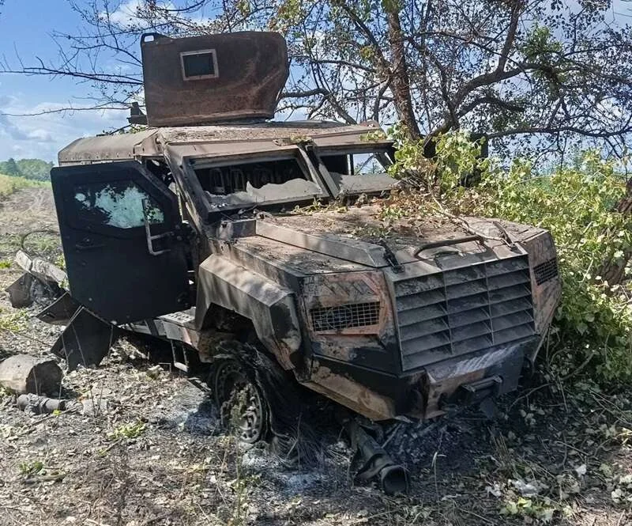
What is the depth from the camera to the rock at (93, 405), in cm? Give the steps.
Edge pixels: (81, 406), (109, 406)
True size across the view ≈ 21.5 cm
Apparent size = 109 − 81 = 28 px
Focal length ≈ 670 px
Depth = focal length × true size / apparent size = 670 × 21.5 / 28 = 514.5 cm
